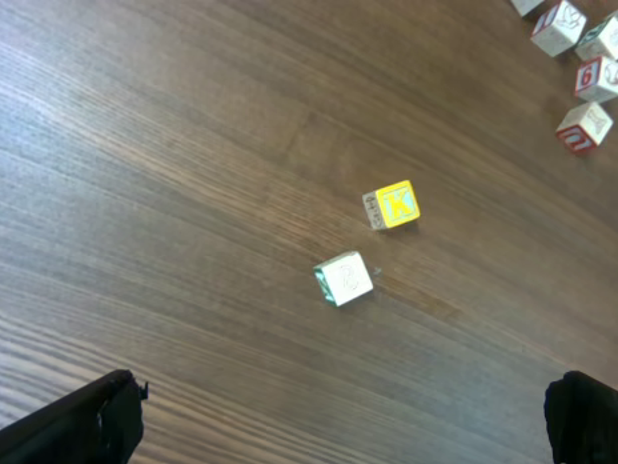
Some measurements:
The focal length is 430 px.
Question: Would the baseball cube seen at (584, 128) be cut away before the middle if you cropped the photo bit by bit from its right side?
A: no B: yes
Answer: B

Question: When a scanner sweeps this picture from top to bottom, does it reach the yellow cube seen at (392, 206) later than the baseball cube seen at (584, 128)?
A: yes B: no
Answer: A

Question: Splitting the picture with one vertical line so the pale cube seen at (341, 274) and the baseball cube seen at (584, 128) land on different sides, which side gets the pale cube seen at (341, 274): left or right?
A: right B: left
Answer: B

